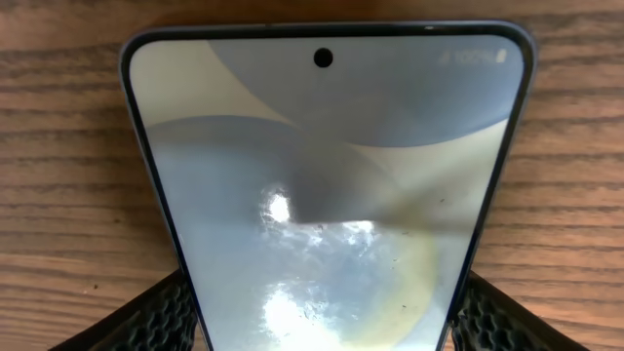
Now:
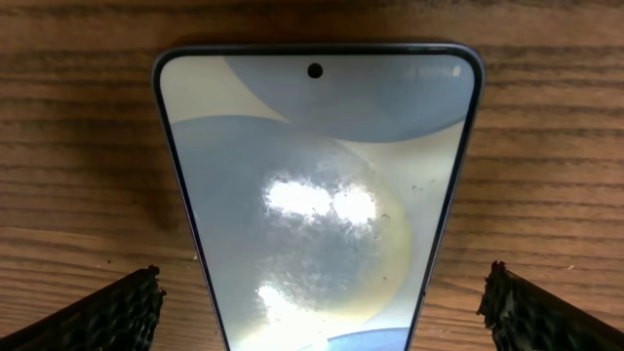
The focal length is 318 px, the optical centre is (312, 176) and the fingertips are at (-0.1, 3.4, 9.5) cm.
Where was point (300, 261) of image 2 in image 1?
[304, 288]
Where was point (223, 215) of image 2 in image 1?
[212, 235]
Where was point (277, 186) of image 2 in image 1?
[277, 201]
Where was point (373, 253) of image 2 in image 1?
[392, 277]
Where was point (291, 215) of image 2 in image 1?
[293, 236]
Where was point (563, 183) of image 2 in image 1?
[621, 184]
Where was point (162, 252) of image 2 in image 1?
[152, 275]
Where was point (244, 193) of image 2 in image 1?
[236, 210]
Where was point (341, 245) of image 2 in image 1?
[354, 269]
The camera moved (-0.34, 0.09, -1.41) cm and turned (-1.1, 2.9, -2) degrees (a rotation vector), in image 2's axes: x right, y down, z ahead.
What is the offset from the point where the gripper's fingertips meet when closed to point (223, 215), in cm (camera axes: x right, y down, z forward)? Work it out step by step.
In image 1: (212, 235)
Lens distortion: small
Corrected for the turn = (212, 235) rotated by (1.1, -2.9, 2) degrees = (192, 226)
Parallax in x = 192 - 223 = -31 px
Pixels from centre = 192 - 312 = -120 px
Depth = (focal length * move right - pixels from centre * move ahead) / parallax = (318 * (-0.34) - (-120) * (-1.41)) / (-31) = (-108.12 - 169.2) / (-31) = -277.32 / (-31) = 8.9 cm
Right of the camera = (x - centre x) * depth / focal length = (223 - 312) * 8.9 / 318 = -2.5 cm
Down from the camera = (y - centre y) * depth / focal length = (215 - 176) * 8.9 / 318 = 1.1 cm
From the fingertips = (right, down, depth) - fingertips = (-2.5, 1.1, 8.9) - (-0.1, 3.4, 9.5) = (-2.4, -2.3, -0.6) cm
Would closing now pinch that exact spot? no
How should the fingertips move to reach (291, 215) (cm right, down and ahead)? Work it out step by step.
In image 1: (293, 236)
Lens distortion: small
Corrected for the turn = (293, 236) rotated by (1.1, -2.9, 2) degrees = (275, 229)
Parallax in x = 275 - 291 = -16 px
Pixels from centre = 275 - 312 = -37 px
Depth = (focal length * move right - pixels from centre * move ahead) / parallax = (318 * (-0.34) - (-37) * (-1.41)) / (-16) = (-108.12 - 52.17) / (-16) = -160.29 / (-16) = 10.0 cm
Right of the camera = (x - centre x) * depth / focal length = (291 - 312) * 10.0 / 318 = -0.7 cm
Down from the camera = (y - centre y) * depth / focal length = (215 - 176) * 10.0 / 318 = 1.2 cm
From the fingertips = (right, down, depth) - fingertips = (-0.7, 1.2, 10.0) - (-0.1, 3.4, 9.5) = (-0.6, -2.2, 0.5) cm
Would closing now pinch that exact spot? maybe
